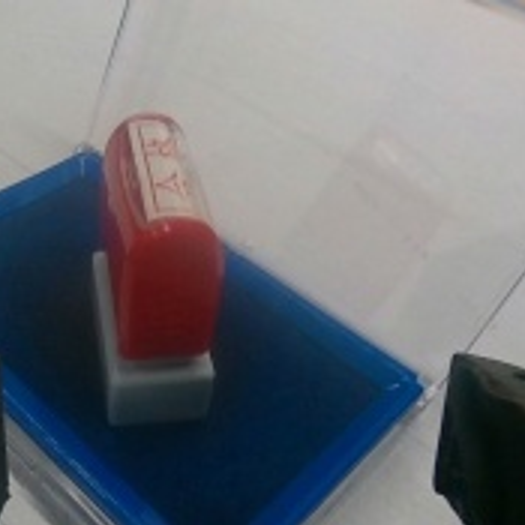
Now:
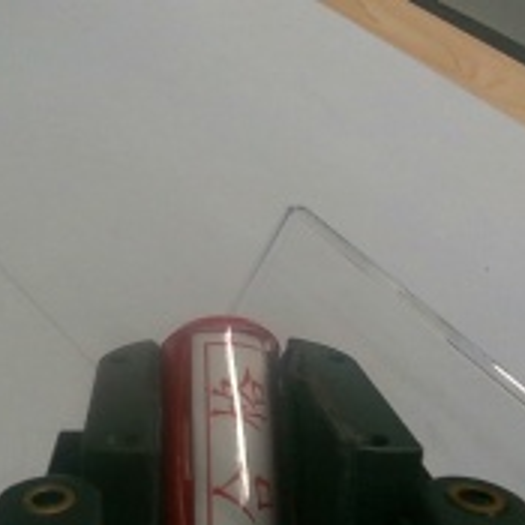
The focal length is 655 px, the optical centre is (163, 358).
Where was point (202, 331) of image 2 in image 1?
moved
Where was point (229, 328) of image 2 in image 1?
moved
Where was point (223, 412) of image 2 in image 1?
moved
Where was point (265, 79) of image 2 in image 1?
out of view
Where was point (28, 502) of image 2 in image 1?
on the gripper
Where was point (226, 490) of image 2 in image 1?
moved
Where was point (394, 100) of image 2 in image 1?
out of view
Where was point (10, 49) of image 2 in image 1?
out of view
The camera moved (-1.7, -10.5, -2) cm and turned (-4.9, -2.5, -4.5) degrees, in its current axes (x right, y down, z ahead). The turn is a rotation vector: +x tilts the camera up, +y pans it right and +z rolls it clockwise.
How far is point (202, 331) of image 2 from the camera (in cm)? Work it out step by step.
In image 1: it moved, so can't triangulate
Estimated depth ≈ 10.8 cm
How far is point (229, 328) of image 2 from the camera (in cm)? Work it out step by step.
In image 1: it moved, so can't triangulate
Estimated depth ≈ 10.8 cm
